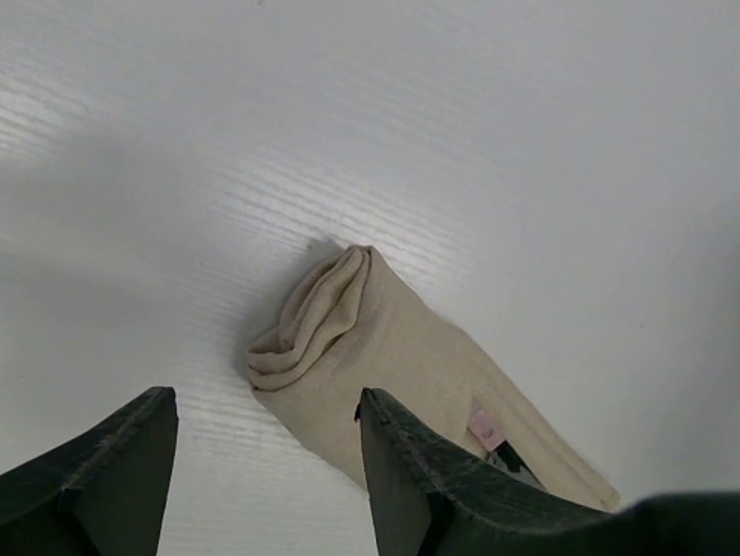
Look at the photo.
How far should you strafe to line up with the cloth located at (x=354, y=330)? Use centimeters. Return JSON. Count left as positive. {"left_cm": -3.3}
How far past the fingertips, in the pointing direction, is the cloth? Use centimeters. Return JSON. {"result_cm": 7.7}
